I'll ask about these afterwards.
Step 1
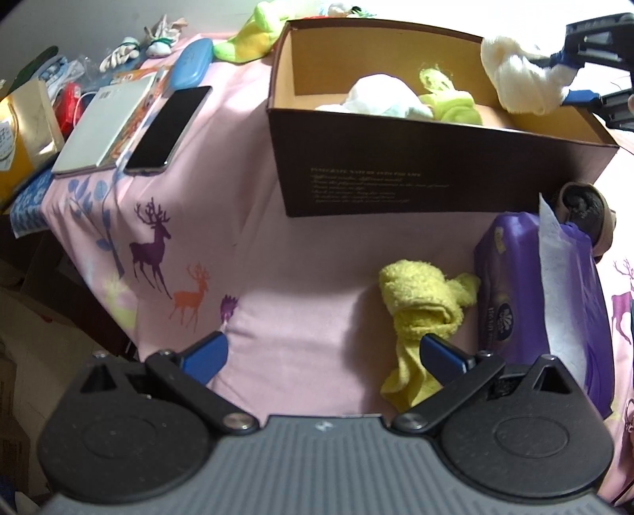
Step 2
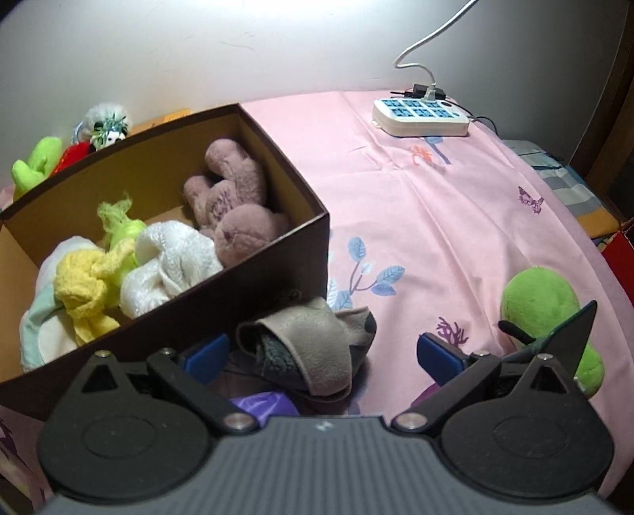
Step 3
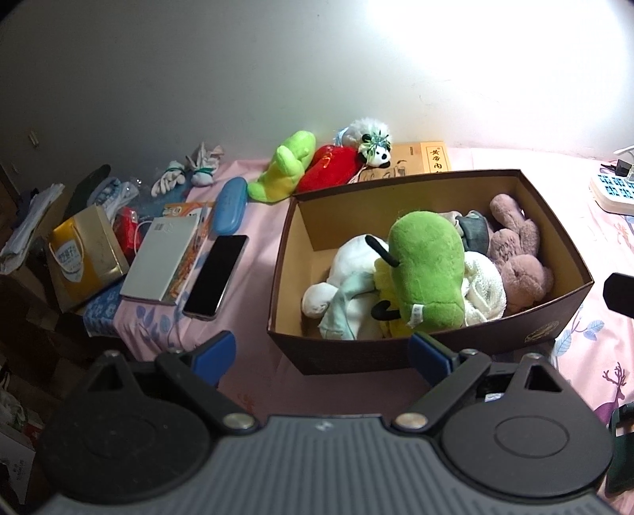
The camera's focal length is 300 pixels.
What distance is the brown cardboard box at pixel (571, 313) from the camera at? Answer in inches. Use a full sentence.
The camera sees the brown cardboard box at pixel (571, 313) at a depth of 9 in.
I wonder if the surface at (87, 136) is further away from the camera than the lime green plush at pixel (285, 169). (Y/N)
Y
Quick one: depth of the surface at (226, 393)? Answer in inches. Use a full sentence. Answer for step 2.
The camera sees the surface at (226, 393) at a depth of 8 in.
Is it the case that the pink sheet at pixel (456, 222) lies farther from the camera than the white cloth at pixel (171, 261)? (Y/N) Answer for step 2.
Y
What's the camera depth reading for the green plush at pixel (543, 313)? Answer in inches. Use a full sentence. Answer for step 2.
The green plush at pixel (543, 313) has a depth from the camera of 8 in.
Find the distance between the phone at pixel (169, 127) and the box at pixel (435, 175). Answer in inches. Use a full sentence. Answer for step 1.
A straight line from the phone at pixel (169, 127) to the box at pixel (435, 175) would be 14 in long.
